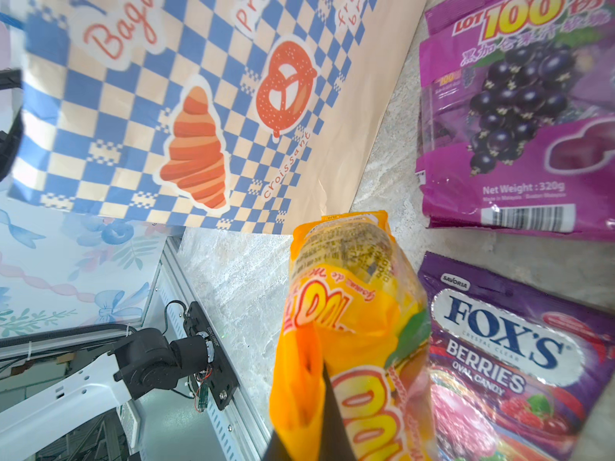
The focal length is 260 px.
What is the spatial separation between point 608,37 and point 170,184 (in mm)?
259

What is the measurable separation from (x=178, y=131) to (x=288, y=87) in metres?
0.07

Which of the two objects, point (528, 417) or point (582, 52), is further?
point (528, 417)

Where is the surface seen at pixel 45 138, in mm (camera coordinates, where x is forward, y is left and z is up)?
(97, 97, 32)

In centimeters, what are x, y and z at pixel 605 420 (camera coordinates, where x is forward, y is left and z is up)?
(17.2, -20.2, -12.0)

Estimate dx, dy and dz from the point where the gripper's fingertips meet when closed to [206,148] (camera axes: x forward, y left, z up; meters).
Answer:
(0.048, 0.058, 0.093)

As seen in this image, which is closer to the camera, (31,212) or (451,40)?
(451,40)

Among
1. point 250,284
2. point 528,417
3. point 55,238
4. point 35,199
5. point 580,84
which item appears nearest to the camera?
point 35,199

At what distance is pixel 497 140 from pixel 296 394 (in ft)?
0.63

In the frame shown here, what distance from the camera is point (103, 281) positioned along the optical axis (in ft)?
2.10

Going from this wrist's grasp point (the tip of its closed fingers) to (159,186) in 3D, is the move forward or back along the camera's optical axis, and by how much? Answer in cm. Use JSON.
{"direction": "forward", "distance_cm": 4.1}

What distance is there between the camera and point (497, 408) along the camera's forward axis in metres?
0.19

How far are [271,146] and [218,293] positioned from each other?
39.4cm

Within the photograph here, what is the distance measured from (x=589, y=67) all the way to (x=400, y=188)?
151 mm

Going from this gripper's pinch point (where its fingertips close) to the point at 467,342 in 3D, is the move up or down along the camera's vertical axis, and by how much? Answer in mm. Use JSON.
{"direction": "down", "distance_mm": 33}

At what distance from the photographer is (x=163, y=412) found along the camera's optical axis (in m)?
0.62

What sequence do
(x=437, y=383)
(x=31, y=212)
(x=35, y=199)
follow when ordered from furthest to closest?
(x=31, y=212) > (x=437, y=383) > (x=35, y=199)

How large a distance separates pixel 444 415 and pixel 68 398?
0.46 m

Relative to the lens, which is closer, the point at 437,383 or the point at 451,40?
the point at 451,40

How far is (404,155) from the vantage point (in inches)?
10.89

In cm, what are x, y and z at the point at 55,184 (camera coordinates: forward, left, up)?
(10.5, 10.1, 1.7)

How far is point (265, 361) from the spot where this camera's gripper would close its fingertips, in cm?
34.7

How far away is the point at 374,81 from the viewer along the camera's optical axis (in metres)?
0.23

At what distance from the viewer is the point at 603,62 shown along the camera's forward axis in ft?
0.48

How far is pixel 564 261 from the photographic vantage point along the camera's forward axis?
0.19 m

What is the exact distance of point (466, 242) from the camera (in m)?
0.23

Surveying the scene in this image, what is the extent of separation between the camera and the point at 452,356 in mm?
212
